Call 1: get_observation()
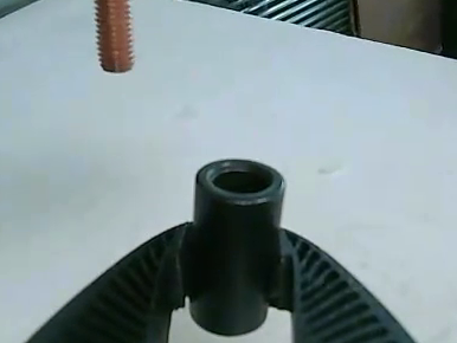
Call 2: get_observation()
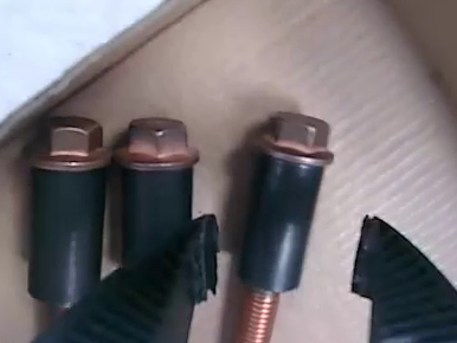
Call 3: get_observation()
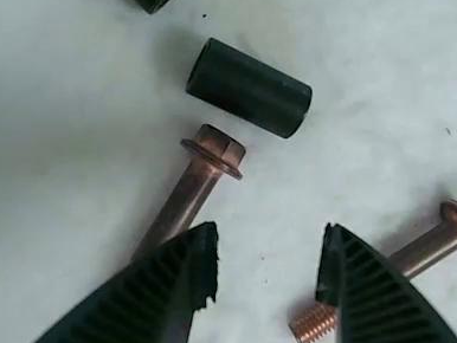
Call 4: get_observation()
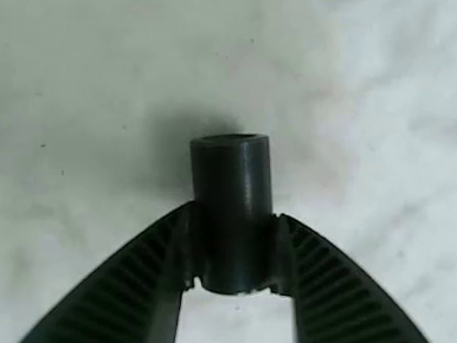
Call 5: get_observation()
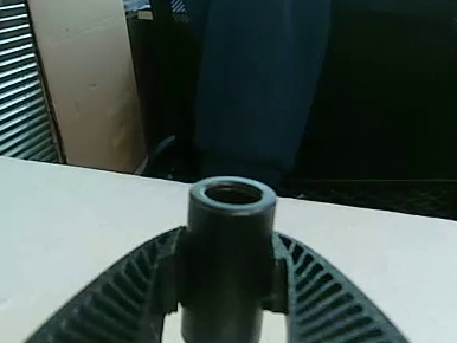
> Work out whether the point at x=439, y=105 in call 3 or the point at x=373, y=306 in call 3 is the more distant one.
point at x=439, y=105 in call 3
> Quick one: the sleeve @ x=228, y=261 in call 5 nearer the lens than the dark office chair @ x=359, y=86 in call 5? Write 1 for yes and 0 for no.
1
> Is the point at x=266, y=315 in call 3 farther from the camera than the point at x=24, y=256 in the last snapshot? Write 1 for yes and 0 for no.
0
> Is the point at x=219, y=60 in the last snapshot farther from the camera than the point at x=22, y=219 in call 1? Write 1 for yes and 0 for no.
1
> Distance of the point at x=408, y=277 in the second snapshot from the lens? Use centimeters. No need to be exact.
10
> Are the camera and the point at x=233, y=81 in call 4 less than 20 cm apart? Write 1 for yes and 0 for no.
1
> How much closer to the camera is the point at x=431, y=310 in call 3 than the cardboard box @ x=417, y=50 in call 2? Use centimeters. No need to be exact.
5
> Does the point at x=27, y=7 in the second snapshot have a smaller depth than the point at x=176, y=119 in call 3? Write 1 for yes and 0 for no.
1
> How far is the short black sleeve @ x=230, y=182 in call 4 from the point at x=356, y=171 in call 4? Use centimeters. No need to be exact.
4
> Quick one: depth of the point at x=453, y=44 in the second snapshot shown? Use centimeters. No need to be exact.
13
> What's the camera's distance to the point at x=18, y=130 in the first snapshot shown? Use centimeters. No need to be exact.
42
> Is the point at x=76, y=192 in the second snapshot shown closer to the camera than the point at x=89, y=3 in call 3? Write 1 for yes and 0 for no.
1
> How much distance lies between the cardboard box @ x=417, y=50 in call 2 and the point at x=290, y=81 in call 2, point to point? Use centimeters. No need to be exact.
4
